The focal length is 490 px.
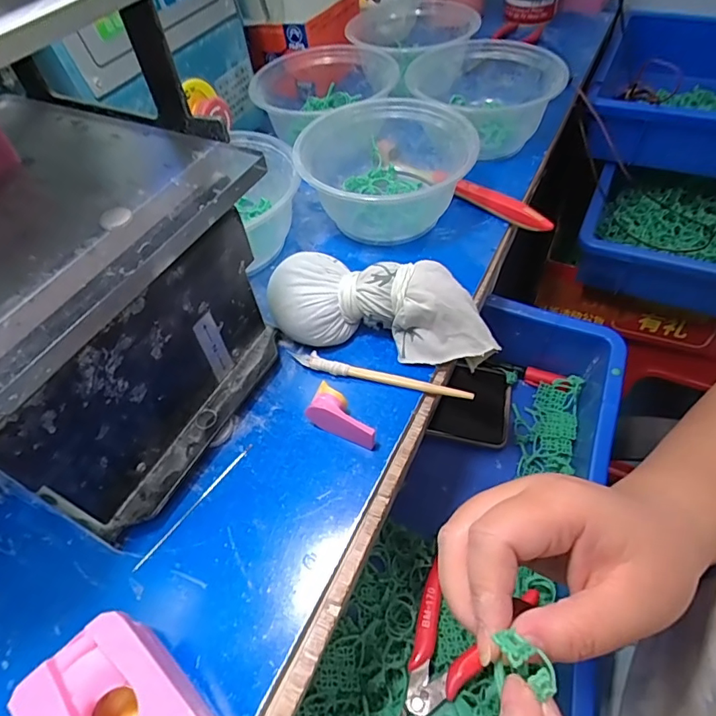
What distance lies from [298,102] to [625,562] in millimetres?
535

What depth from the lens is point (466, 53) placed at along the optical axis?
1.547ft

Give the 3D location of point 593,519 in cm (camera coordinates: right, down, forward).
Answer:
(8.9, 6.1, 18.5)

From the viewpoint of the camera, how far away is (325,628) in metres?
0.235

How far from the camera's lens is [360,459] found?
0.918 feet

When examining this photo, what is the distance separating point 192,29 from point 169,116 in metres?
0.237

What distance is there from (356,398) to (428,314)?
0.068 meters

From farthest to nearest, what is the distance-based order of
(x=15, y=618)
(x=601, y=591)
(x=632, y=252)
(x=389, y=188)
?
(x=632, y=252) > (x=389, y=188) > (x=15, y=618) > (x=601, y=591)

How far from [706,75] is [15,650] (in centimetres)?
91.2

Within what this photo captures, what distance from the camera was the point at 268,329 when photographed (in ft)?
1.068

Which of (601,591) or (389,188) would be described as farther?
(389,188)

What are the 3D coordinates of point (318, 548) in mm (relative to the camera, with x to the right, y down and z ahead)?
(-21, 99, 254)

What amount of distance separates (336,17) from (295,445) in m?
0.478

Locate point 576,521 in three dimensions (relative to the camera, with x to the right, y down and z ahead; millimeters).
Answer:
(83, 62, 184)

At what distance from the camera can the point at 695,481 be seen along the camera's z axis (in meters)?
0.235

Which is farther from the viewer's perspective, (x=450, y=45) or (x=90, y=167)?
(x=450, y=45)

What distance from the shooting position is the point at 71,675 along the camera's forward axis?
0.191m

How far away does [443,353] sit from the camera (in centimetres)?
30.8

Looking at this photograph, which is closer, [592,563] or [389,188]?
[592,563]

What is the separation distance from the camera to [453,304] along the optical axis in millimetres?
300

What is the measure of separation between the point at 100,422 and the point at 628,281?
1.812 feet

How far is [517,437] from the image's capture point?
431 mm

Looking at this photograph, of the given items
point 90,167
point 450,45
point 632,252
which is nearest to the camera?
point 90,167
